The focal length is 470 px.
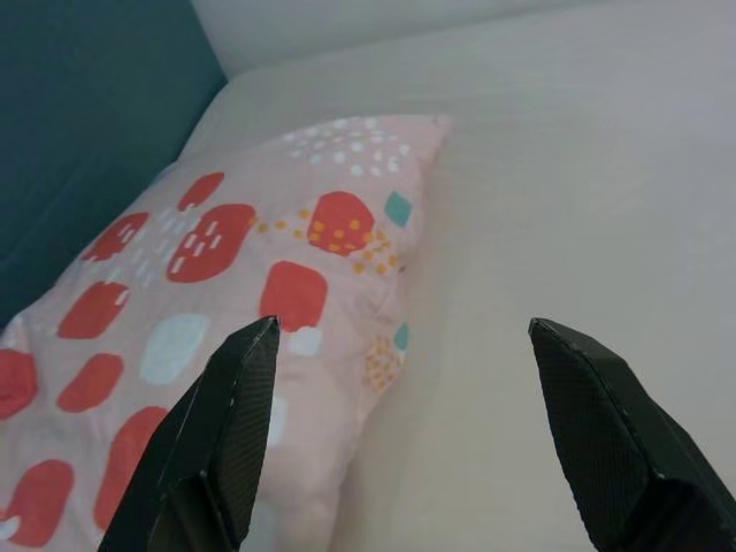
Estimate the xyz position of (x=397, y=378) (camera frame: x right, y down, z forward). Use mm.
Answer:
(24, 92, 404)

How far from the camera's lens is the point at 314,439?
0.31 m

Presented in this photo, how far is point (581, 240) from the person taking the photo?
48.1cm

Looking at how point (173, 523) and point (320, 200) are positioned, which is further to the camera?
point (320, 200)

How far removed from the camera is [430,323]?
17.15 inches

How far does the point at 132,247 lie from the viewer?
1.376 ft

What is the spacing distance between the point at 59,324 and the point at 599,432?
0.41m

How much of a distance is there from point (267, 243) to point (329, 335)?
0.318ft

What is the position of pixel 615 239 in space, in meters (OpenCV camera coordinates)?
(0.251, -0.033, 0.477)

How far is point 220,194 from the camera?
0.44 meters

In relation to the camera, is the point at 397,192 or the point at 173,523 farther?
the point at 397,192

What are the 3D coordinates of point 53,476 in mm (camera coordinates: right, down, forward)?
(-205, 133, 305)

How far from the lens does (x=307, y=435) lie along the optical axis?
0.31m

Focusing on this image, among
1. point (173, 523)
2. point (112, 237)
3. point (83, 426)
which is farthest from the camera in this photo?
point (112, 237)

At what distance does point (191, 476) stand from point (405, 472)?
32.9 cm

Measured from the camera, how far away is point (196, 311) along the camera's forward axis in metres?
0.35

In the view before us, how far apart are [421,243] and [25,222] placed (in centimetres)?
42.1

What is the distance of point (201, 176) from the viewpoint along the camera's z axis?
1.561ft

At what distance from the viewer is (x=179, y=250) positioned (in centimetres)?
40.2

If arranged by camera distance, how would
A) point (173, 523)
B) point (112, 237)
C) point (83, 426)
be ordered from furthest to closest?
point (112, 237) > point (83, 426) > point (173, 523)

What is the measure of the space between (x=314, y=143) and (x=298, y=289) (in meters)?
0.19

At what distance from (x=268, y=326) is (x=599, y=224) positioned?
47.2 cm
